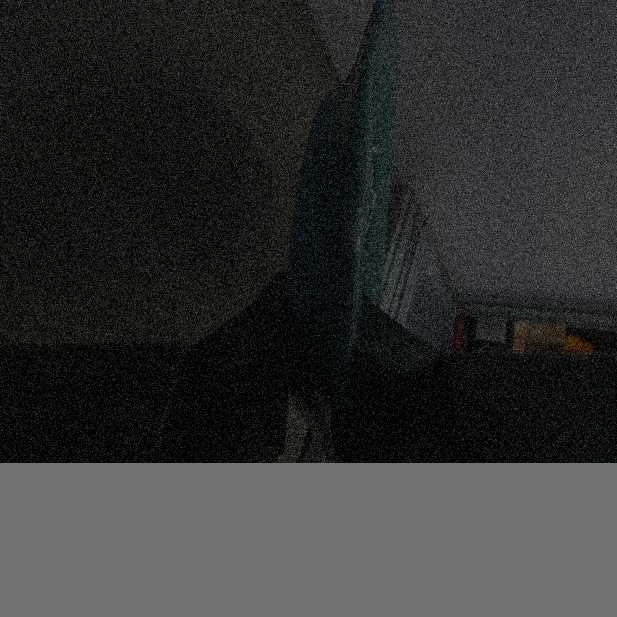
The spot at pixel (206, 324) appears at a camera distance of 230 millimeters.
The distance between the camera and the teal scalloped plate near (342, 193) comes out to 92 millimeters.
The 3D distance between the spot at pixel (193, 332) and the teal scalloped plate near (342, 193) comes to 166 millimeters.
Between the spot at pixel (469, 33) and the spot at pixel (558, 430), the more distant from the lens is the spot at pixel (469, 33).
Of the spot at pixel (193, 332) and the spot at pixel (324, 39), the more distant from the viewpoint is the spot at pixel (324, 39).
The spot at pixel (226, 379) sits 51 millimeters from the camera.
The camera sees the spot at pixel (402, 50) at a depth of 365 millimeters.
